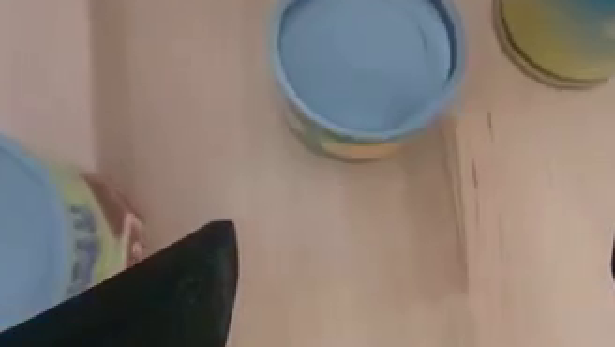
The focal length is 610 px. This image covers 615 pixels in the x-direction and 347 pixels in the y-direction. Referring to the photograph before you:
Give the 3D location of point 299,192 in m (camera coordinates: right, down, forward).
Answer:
(-0.002, 0.007, 0.246)

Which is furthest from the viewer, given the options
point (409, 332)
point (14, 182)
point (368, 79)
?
point (409, 332)

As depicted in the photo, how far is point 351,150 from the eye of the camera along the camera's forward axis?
0.215 m

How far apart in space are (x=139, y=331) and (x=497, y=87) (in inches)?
8.37

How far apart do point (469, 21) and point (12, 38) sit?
0.188m

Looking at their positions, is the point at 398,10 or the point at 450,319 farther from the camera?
the point at 450,319

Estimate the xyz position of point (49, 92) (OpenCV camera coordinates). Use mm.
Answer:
(-100, -32, 249)

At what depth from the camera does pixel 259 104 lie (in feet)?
0.821

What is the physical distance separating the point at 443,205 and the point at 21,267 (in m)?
0.153

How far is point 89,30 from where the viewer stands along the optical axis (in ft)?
0.830

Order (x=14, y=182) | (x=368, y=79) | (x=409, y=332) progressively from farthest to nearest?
(x=409, y=332), (x=368, y=79), (x=14, y=182)

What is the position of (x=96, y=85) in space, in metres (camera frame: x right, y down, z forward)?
(-0.082, -0.035, 0.250)

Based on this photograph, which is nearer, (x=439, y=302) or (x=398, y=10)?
(x=398, y=10)

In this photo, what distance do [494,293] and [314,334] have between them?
74 mm

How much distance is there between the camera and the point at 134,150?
0.247 m

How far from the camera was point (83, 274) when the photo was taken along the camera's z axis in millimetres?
175

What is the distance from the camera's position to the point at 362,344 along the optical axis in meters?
0.239

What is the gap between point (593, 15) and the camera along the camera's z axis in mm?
191

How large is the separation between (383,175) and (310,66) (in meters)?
0.071

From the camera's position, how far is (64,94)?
0.818ft

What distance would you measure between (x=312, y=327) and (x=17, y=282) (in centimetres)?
11.2

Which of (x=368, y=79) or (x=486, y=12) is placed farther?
(x=486, y=12)

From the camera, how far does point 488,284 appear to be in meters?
0.242
